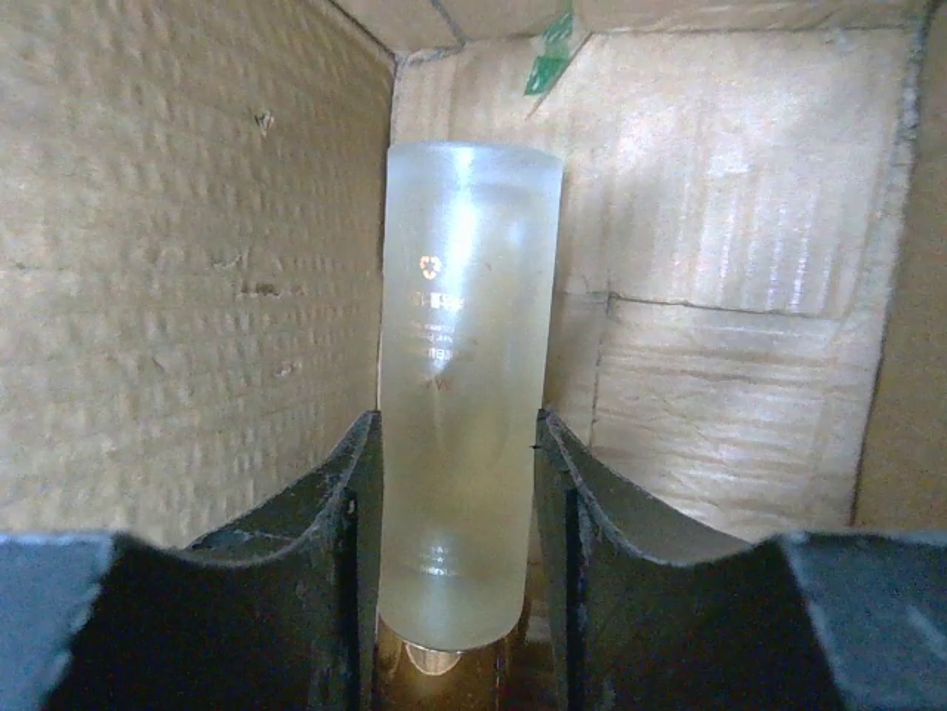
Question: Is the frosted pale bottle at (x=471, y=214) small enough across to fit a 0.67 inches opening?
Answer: No

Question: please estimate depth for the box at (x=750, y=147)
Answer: 6.6 inches

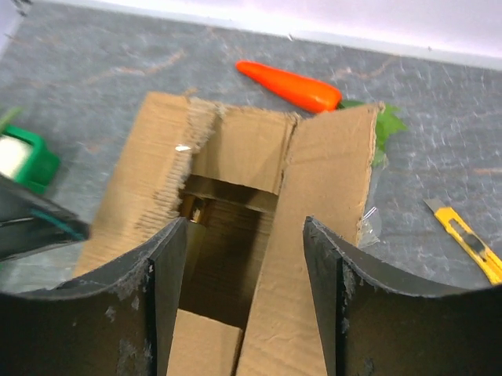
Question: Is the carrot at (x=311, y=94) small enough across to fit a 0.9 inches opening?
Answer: No

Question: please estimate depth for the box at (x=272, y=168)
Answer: 11.2 inches

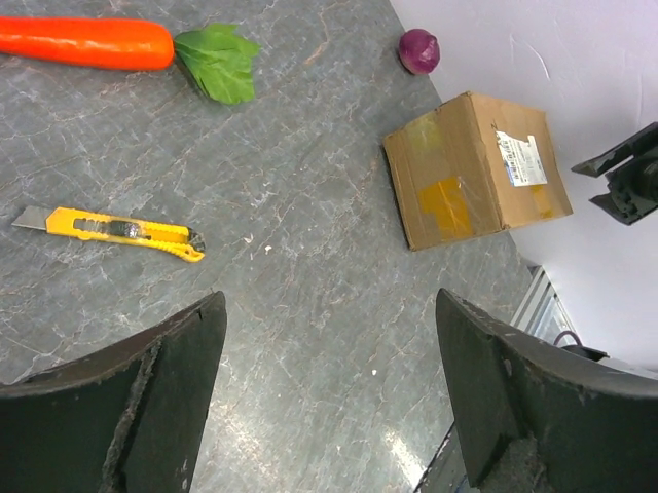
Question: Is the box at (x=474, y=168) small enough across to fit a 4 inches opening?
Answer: No

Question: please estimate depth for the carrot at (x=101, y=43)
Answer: 13.8 inches

